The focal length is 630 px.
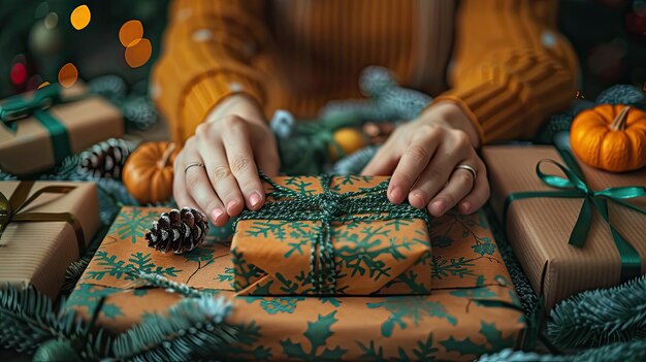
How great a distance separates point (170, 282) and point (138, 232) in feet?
0.39

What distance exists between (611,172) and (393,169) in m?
0.27

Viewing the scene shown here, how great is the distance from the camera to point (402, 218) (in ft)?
2.05

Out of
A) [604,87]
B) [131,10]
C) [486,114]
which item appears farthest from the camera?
[131,10]

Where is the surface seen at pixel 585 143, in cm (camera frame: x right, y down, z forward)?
(33, -5, 78)

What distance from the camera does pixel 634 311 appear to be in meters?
0.58

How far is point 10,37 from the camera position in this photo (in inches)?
41.1

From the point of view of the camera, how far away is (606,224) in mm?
670

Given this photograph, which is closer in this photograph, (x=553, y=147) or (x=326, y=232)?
(x=326, y=232)

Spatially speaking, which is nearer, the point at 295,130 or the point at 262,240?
the point at 262,240

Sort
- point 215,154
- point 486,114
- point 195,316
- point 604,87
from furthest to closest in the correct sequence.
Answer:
1. point 604,87
2. point 486,114
3. point 215,154
4. point 195,316

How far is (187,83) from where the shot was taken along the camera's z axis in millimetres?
943

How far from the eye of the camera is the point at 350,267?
578 mm

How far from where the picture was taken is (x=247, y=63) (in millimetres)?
1063

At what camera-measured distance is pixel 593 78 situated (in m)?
1.12

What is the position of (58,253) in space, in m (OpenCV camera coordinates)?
(-0.27, 0.07, 0.64)

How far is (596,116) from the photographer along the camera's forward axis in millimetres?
802

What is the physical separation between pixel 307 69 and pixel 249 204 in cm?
59

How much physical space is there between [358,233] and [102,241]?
11.4 inches

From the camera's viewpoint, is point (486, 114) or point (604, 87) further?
point (604, 87)

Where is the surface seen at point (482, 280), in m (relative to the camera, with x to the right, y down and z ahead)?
(0.16, 0.10, 0.61)

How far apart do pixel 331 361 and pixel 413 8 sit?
752 mm

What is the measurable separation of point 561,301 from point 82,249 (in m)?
0.51
